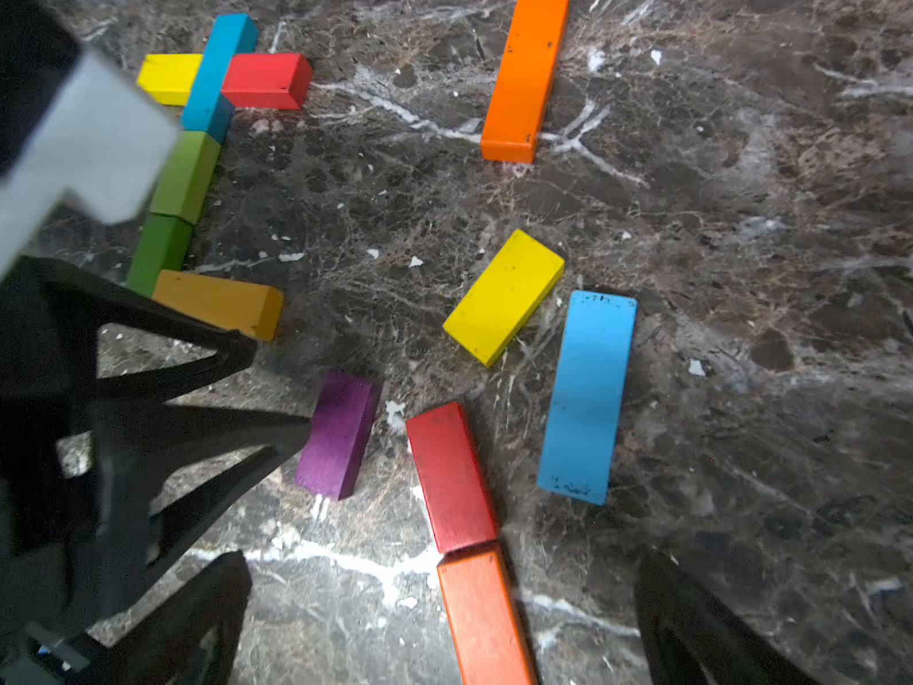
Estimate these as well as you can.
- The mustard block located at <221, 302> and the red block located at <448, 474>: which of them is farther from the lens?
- The mustard block
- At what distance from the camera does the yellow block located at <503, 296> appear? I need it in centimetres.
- 19.1 centimetres
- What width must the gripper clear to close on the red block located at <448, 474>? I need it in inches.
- 1.2 inches
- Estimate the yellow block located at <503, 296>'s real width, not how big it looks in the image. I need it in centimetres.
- 3.2 centimetres
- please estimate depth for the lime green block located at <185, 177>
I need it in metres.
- 0.267 metres
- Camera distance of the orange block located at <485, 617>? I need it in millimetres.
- 167 millimetres
